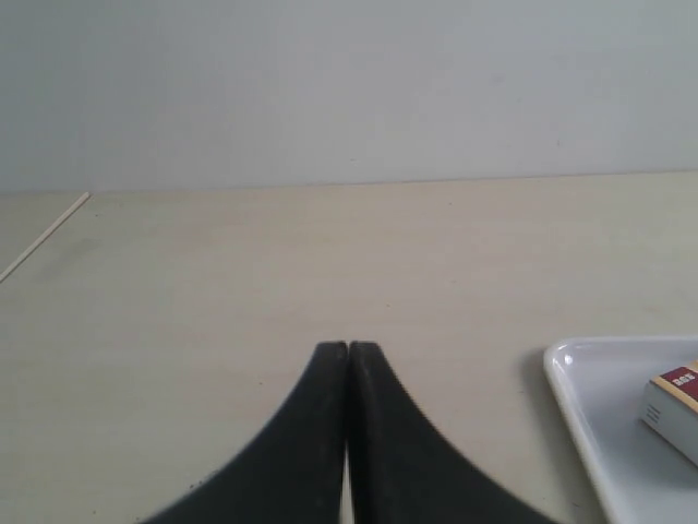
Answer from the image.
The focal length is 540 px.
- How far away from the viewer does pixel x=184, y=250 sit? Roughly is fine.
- 56 centimeters
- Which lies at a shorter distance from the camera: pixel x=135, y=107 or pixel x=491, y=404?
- pixel x=491, y=404
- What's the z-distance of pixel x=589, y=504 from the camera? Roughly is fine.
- 29 centimeters
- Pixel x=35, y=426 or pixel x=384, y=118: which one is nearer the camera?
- pixel x=35, y=426
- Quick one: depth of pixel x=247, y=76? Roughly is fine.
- 60 centimeters
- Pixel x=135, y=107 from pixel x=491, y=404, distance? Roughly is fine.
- 50 centimeters
